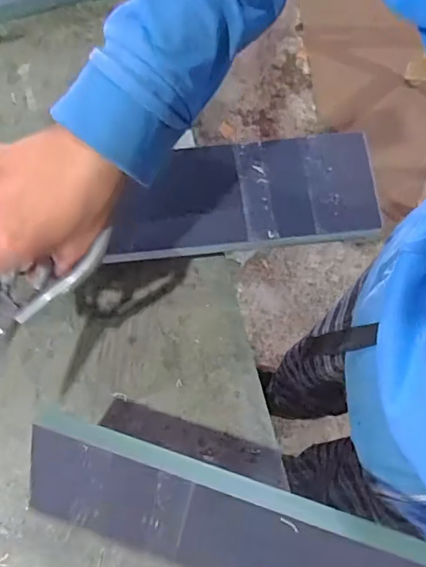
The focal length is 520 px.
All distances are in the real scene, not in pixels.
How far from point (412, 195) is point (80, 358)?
1254 millimetres

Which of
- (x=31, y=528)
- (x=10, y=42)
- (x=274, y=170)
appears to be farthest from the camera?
(x=10, y=42)

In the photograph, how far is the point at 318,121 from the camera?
1.570 m

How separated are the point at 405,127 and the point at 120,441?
1367 mm

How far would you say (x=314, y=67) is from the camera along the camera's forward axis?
1562 millimetres

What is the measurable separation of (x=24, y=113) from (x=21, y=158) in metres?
0.208

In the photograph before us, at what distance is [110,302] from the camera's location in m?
0.445

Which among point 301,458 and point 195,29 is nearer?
point 195,29

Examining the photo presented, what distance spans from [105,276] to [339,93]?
131.9cm

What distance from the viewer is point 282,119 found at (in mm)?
1539

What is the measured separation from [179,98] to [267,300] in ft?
3.520

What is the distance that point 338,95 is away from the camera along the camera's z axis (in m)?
1.568

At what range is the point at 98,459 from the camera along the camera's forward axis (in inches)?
12.58

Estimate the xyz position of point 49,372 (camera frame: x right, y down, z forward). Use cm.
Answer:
(-13.7, 7.5, 42.6)

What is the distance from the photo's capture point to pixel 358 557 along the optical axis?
30.1cm

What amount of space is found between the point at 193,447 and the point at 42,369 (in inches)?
5.57

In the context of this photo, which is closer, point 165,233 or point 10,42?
point 165,233

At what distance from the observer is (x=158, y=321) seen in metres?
0.441

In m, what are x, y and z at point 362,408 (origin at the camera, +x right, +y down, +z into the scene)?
(0.120, 0.103, 0.418)

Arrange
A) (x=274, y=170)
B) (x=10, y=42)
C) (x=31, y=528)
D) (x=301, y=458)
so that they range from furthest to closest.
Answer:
(x=301, y=458), (x=10, y=42), (x=274, y=170), (x=31, y=528)

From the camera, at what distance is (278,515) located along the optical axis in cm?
30.3

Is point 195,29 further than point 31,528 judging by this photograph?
No

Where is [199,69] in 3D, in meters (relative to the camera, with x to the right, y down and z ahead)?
(-0.008, -0.122, 0.312)
